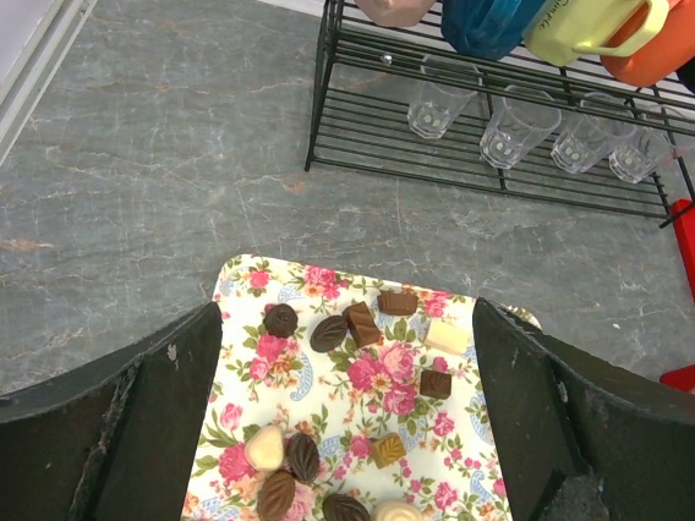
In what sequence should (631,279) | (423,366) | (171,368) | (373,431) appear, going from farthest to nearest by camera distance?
1. (631,279)
2. (423,366)
3. (373,431)
4. (171,368)

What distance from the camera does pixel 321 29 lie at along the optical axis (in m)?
0.560

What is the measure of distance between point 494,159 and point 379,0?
0.234 m

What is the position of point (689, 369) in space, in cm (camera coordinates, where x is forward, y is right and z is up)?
(43.4, 31.4, -10.1)

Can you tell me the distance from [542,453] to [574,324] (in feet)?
1.373

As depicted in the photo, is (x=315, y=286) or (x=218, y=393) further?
(x=315, y=286)

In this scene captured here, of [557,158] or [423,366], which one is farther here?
[557,158]

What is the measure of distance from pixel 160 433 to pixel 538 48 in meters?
0.426

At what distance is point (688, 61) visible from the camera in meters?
0.424

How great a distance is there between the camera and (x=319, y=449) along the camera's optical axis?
36.9cm

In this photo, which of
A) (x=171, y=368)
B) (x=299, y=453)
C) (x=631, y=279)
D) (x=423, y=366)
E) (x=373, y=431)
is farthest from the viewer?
(x=631, y=279)

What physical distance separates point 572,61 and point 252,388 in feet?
1.257

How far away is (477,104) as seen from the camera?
0.580m

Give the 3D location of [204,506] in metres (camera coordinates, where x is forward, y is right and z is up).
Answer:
(0.337, -0.100, -0.173)

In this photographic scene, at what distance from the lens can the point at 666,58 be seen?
393 millimetres

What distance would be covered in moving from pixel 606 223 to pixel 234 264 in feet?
1.361

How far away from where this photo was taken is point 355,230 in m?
0.467

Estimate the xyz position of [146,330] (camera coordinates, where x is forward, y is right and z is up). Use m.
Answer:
(0.385, -0.161, -0.056)

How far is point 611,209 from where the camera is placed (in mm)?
545

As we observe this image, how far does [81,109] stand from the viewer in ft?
1.525

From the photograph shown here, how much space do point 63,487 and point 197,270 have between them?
36.0cm

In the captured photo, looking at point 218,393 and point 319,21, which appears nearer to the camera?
point 218,393

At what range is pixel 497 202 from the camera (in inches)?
20.48
